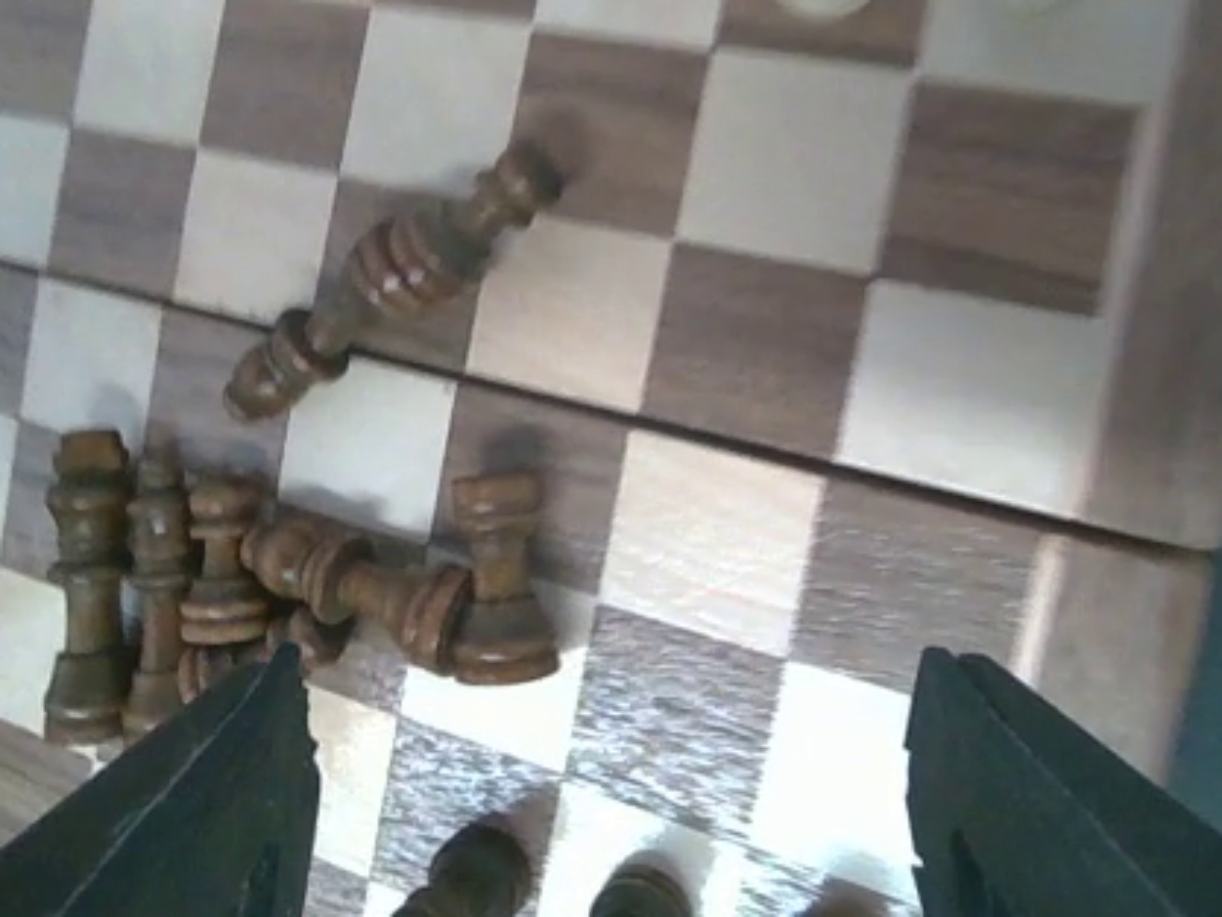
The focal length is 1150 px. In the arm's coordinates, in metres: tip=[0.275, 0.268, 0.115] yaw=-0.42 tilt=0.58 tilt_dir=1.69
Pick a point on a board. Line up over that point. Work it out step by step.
Board: pixel (742, 604)
Where the gripper would land: (782, 558)
Gap right in the picture: about -0.007 m
Gap up in the picture: about -0.007 m
Picture right, in the arm's axes = (cos(yaw), sin(yaw)) = (cos(-0.42), sin(-0.42)) = (0.913, -0.408)
Picture up, in the arm's axes = (-sin(yaw), cos(yaw)) = (0.408, 0.913)
Move = gap right * picture right + gap up * picture up = -0.007 * (0.913, -0.408) + (-0.007) * (0.408, 0.913) = (-0.009, -0.004) m
New position = tip + move = (0.275, 0.268) + (-0.009, -0.004) = (0.266, 0.264) m
Distance to move = sqrt((-0.009)^2 + (-0.004)^2) = 0.010 m
Lined up before the move (within 0.02 m)? 0.010 < 0.02, so yes
